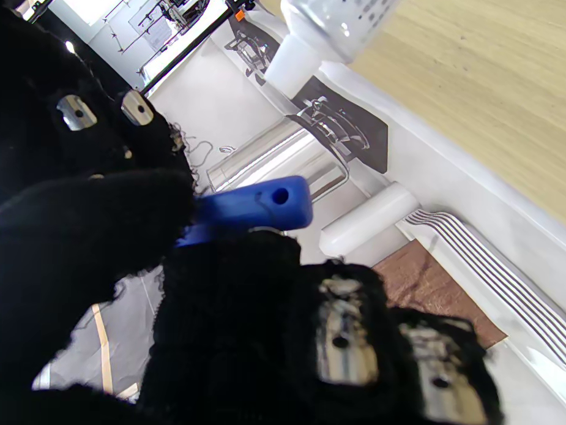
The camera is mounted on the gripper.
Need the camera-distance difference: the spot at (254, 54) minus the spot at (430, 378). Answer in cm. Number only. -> 85
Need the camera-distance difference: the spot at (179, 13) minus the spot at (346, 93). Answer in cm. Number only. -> 371
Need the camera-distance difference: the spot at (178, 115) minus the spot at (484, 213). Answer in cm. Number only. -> 47
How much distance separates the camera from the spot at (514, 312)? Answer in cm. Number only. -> 44
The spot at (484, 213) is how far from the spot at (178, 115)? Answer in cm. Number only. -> 81
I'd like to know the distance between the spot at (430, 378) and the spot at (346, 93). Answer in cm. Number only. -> 72
